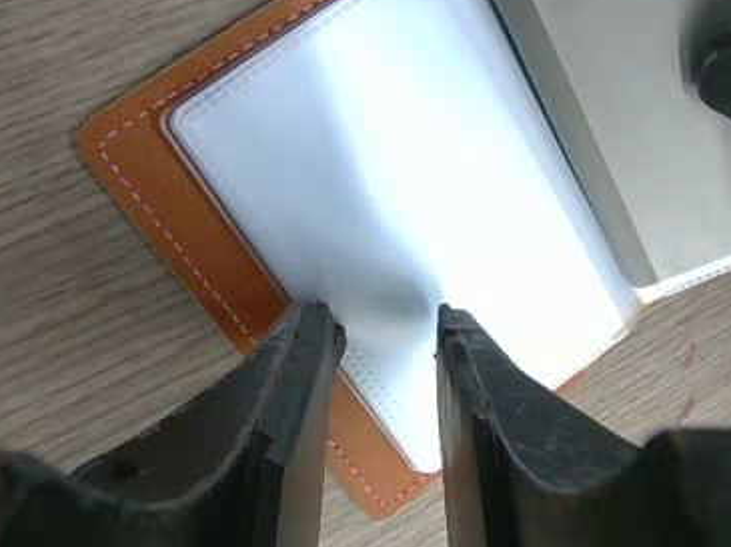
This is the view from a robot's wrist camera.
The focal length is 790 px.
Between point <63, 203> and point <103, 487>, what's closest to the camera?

point <103, 487>

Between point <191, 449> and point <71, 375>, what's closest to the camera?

point <191, 449>

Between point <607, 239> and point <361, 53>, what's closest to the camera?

point <361, 53>

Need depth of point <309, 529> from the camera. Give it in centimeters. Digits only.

12

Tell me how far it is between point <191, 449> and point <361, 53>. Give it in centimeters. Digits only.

8

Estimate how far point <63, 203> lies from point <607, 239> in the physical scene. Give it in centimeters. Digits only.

11

